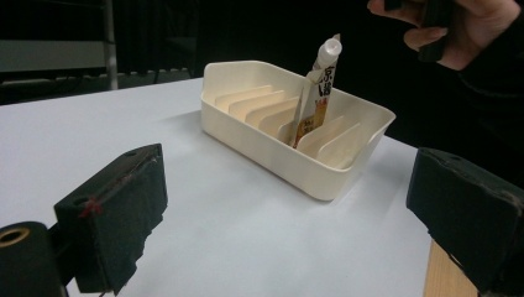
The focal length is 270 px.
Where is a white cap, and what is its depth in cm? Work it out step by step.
Location: (330, 50)
Endpoints: (318, 63), (339, 42)
Apparent size = √((339 - 318)² + (63 - 42)²) = 30 px
Physical size ≈ 2.8 cm
Depth = focal length × physical size / apparent size = 270 × 2.8 / 30 = 25.2 cm
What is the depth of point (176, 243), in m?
0.221
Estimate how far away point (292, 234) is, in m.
0.255
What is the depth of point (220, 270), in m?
0.208
